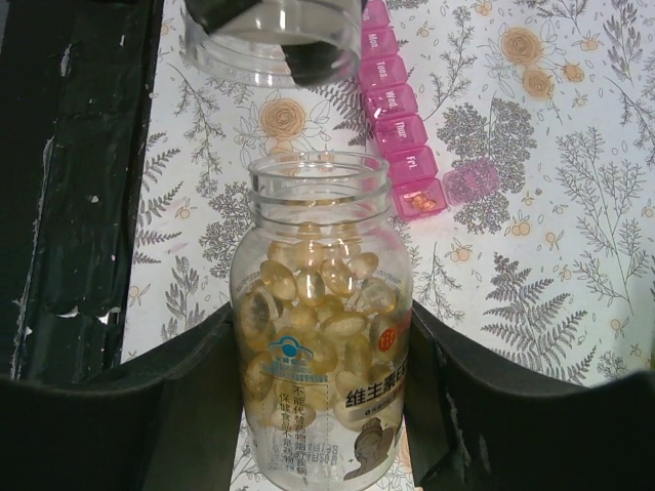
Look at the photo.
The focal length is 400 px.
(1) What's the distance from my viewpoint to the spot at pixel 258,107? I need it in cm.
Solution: 35.2 cm
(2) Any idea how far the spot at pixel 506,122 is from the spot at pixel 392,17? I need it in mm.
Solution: 145 mm
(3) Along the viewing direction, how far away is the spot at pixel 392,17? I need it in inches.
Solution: 14.9 in
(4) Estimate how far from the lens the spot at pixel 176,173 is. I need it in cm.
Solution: 33.5 cm
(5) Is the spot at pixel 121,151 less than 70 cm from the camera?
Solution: yes
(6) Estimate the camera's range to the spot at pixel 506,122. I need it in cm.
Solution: 36.2 cm
